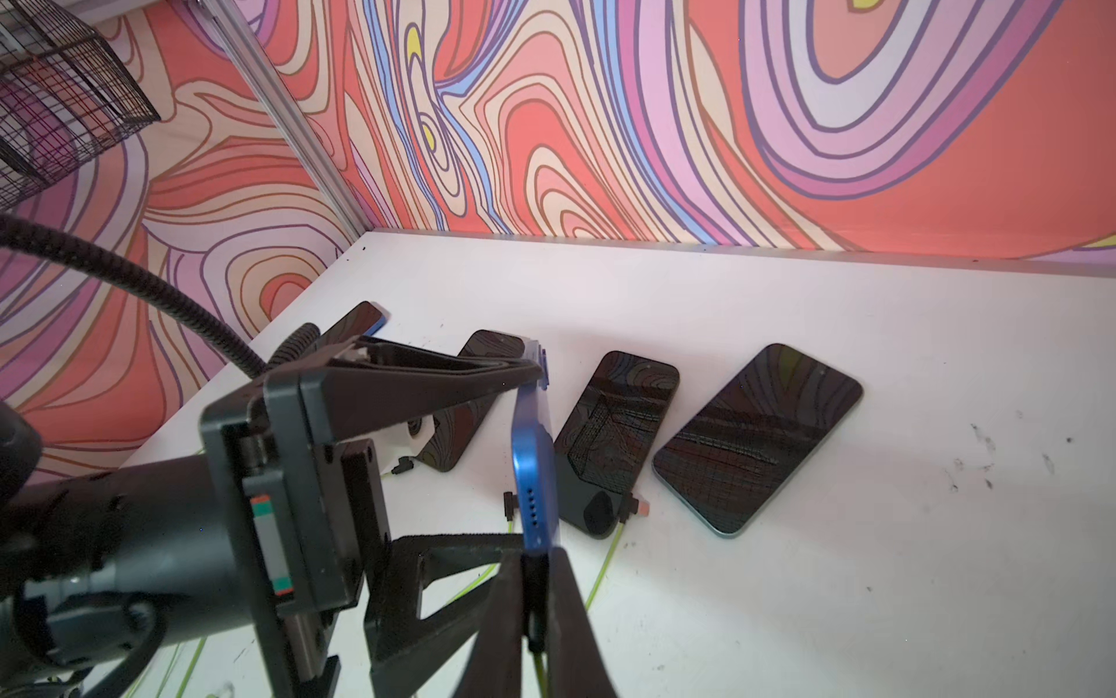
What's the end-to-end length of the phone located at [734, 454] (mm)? Around 151 mm
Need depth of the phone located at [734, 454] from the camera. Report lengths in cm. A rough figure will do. Around 28 cm
